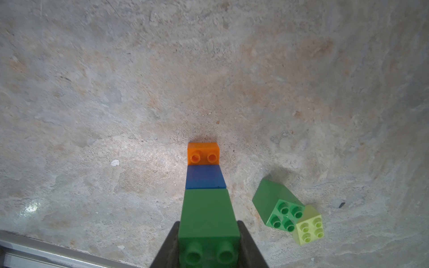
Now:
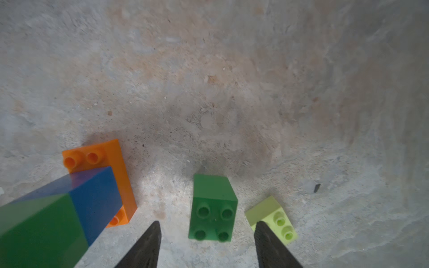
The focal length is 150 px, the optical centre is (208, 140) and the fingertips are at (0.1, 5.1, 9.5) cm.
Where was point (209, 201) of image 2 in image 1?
[288, 204]
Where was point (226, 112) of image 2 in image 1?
[300, 139]
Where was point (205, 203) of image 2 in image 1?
[286, 205]
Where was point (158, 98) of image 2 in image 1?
[256, 119]
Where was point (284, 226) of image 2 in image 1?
[318, 228]
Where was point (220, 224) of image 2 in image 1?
[292, 220]
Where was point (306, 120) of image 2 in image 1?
[351, 157]
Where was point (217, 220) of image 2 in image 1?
[291, 218]
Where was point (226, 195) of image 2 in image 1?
[296, 202]
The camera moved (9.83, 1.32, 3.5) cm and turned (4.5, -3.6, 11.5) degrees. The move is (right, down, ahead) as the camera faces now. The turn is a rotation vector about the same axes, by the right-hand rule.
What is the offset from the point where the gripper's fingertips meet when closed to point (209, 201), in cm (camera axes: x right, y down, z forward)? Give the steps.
Same point in image 1: (288, 204)
Lens distortion: small
Corrected for the turn = (288, 204) rotated by (-4.5, 3.6, -11.5) degrees = (317, 201)
Disparity in x = 317 - 209 = 108 px
Pixels from centre = 317 - 208 = 109 px
Depth = (focal length * move right - pixels from centre * move ahead) / disparity = (150 * 9.83 - 109 * 3.5) / 108 = (1474.5 - 381.5) / 108 = 1093 / 108 = 10.1 cm
Right of the camera ≈ 0.0 cm
Down from the camera ≈ 3.8 cm
From the fingertips = (right, down, depth) - fingertips = (0.0, 3.8, 10.1) - (0.1, 5.1, 9.5) = (-0.1, -1.3, 0.6) cm
Would closing now pinch that exact spot? maybe
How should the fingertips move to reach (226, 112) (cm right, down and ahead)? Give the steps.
Same point in image 1: (300, 139)
Lens distortion: small
Corrected for the turn = (300, 139) rotated by (-4.5, 3.6, -11.5) degrees = (312, 131)
Disparity in x = 312 - 226 = 86 px
Pixels from centre = 312 - 208 = 104 px
Depth = (focal length * move right - pixels from centre * move ahead) / disparity = (150 * 9.83 - 104 * 3.5) / 86 = (1474.5 - 364) / 86 = 1110.5 / 86 = 12.9 cm
Right of the camera ≈ 1.6 cm
Down from the camera ≈ -2.2 cm
From the fingertips = (right, down, depth) - fingertips = (1.6, -2.2, 12.9) - (0.1, 5.1, 9.5) = (1.5, -7.3, 3.4) cm
Would closing now pinch that exact spot? no
